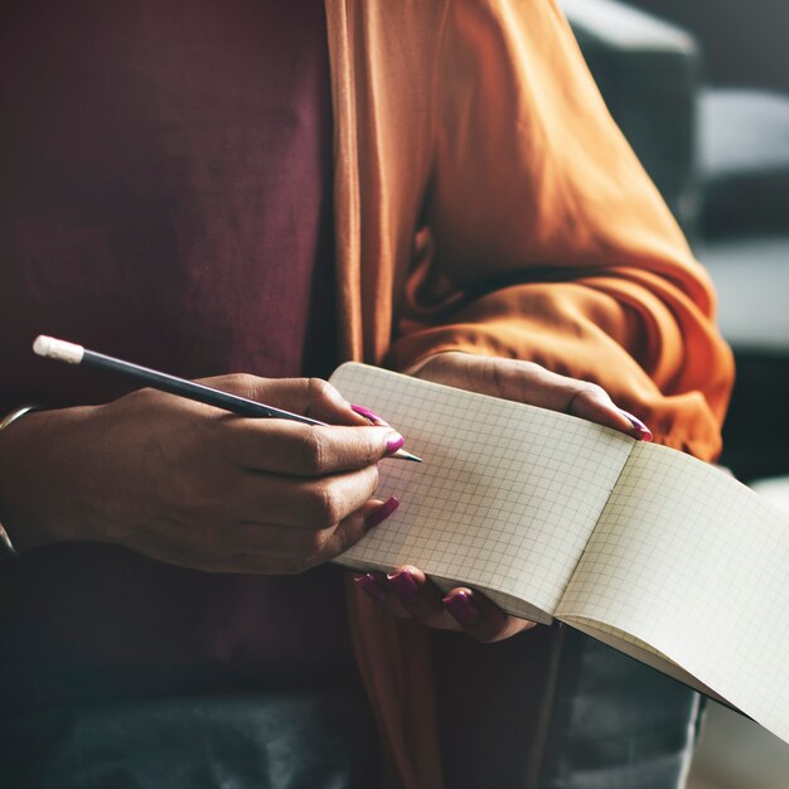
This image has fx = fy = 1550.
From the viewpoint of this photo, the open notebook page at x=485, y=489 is 0.732 m away.
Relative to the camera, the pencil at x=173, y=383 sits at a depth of 0.668 m.
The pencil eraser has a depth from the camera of 0.640 m.
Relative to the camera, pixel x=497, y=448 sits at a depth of 0.739 m.
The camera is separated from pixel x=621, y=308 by 0.892 m.
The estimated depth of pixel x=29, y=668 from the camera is 0.778 m.
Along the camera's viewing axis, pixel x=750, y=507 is 0.721 m out.
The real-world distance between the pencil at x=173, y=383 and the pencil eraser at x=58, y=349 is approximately 0.053 m.
